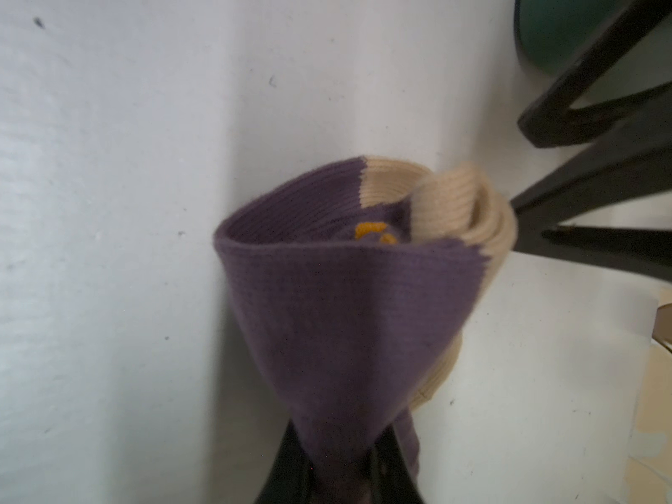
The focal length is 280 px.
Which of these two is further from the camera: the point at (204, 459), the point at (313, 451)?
The point at (204, 459).
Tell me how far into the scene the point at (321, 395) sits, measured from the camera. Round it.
3 inches.
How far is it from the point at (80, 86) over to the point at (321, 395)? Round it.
3 inches.
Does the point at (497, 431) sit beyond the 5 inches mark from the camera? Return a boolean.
True
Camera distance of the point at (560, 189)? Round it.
3 inches.
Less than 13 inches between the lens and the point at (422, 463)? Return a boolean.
True
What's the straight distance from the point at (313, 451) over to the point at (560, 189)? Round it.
3 inches.
